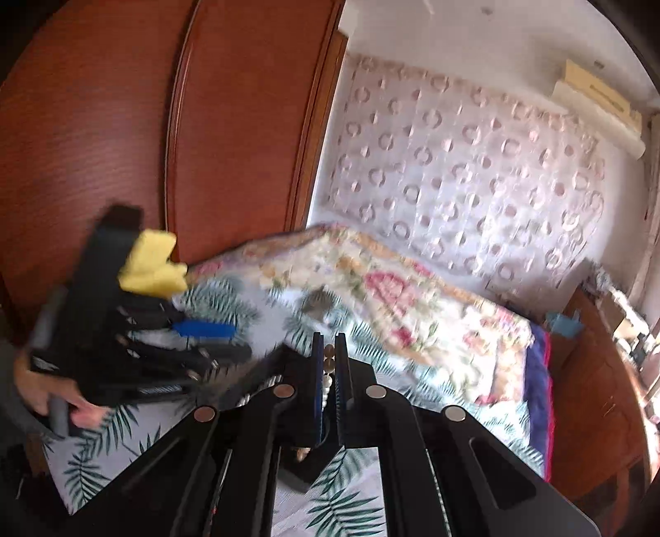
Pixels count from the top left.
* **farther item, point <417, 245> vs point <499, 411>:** point <417, 245>
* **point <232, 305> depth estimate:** 0.42 m
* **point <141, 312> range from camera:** 0.16 m
